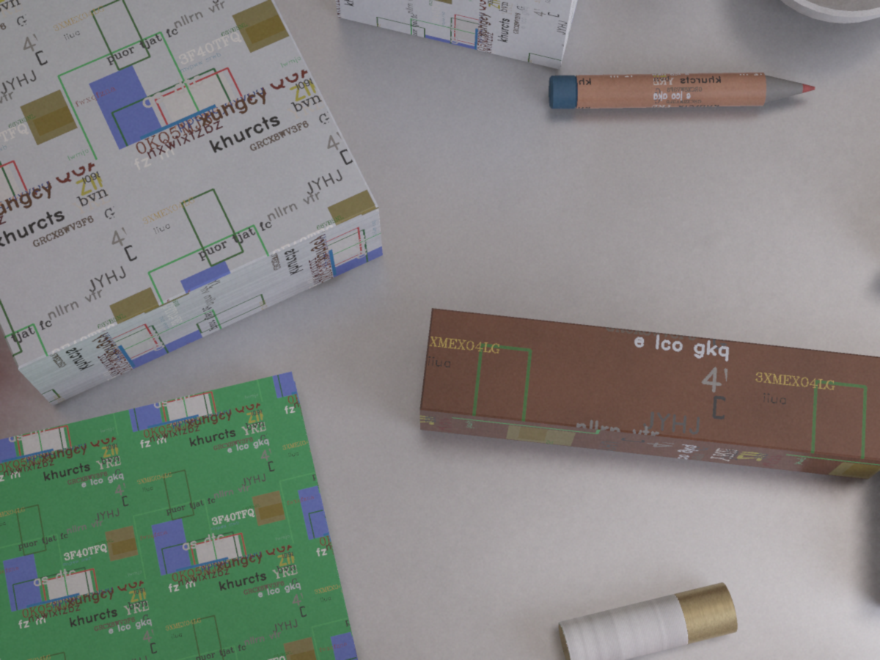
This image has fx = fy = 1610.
Query: Say the depth of the marker located at (669, 90). Report lengths in metres. Use a full sentence.
Result: Looking through the camera, the marker located at (669, 90) is about 0.722 meters away.
Query: Say the depth of the battery located at (650, 625). Report lengths in metres. Use a full sentence.
Result: Looking through the camera, the battery located at (650, 625) is about 0.648 meters away.
Query: Say the depth of the surface at (196, 193). Report lengths in metres. Use a full sentence.
Result: Looking through the camera, the surface at (196, 193) is about 0.656 meters away.
Query: Say the depth of the box located at (652, 394). Report lengths in metres. Use a full sentence.
Result: Looking through the camera, the box located at (652, 394) is about 0.658 meters away.
Query: Say the depth of the surface at (61, 122). Report lengths in metres. Use a full sentence.
Result: Looking through the camera, the surface at (61, 122) is about 0.664 meters away.
Query: Say the depth of the surface at (593, 111). Report lengths in metres. Use a full sentence.
Result: Looking through the camera, the surface at (593, 111) is about 0.734 meters away.
Query: Estimate depth: the surface at (837, 236). Report lengths in metres. Use a full sentence.
Result: Looking through the camera, the surface at (837, 236) is about 0.718 meters away.
